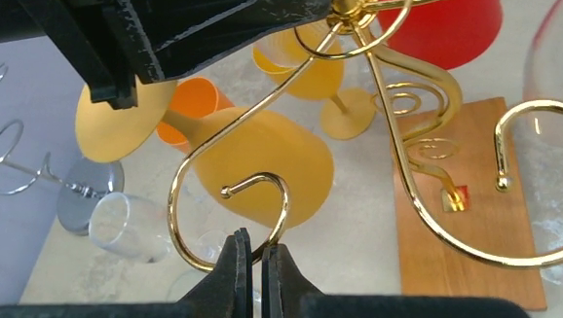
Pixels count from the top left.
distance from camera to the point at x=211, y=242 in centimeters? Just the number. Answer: 57.4
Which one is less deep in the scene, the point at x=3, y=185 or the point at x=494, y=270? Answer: point at x=494, y=270
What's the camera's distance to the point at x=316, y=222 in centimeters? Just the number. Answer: 51.4
